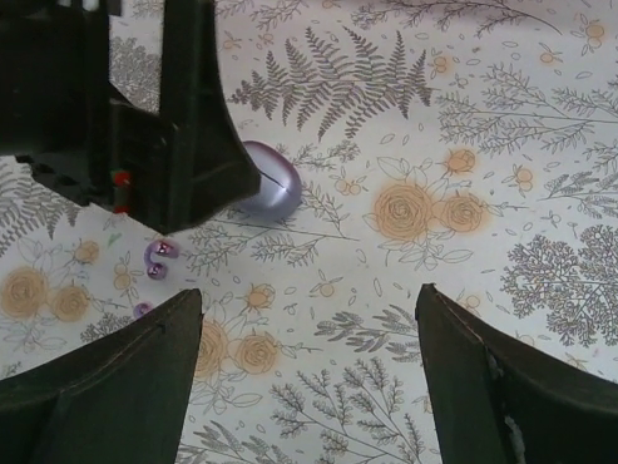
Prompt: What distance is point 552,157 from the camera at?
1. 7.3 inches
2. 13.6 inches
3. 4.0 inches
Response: 2. 13.6 inches

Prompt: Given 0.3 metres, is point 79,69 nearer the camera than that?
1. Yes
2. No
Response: 1. Yes

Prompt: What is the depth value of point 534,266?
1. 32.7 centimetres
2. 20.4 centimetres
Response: 1. 32.7 centimetres

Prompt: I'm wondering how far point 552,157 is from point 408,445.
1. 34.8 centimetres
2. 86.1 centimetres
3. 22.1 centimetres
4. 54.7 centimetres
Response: 3. 22.1 centimetres

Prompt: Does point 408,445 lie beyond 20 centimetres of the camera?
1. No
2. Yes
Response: 2. Yes

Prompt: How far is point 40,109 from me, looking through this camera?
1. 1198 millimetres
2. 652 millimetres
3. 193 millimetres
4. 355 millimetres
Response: 3. 193 millimetres

